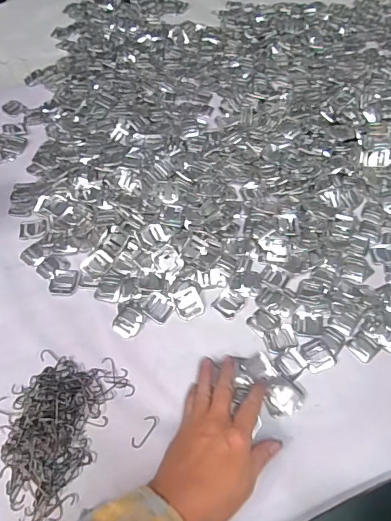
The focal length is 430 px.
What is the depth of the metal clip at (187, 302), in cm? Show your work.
Opposite edges: (182, 289), (194, 318)
Physical span ≈ 3.7 cm
Apparent span = √((194 - 182)² + (318 - 289)²) = 31 px
Depth = focal length × physical span / apparent span = 430 × 3.7 / 31 = 51.3 cm
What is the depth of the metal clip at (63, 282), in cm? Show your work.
Opposite edges: (49, 283), (77, 283)
Physical span ≈ 3.4 cm
Apparent span = 77 - 49 = 28 px
Depth = focal length × physical span / apparent span = 430 × 3.4 / 28 = 52.2 cm
